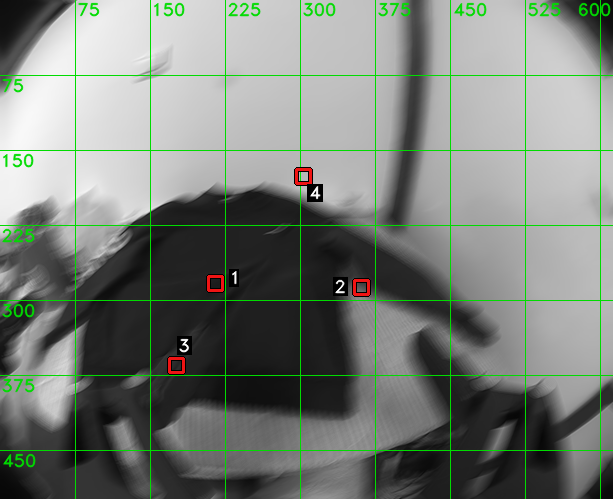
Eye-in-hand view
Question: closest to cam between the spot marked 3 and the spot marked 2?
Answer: Looks like the spot marked 3.

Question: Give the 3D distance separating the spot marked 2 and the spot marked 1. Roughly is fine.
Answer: I get 279 millimeters.

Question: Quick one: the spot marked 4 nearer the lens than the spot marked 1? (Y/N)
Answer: N.

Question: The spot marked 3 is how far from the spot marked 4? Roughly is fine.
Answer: ~691 millimeters

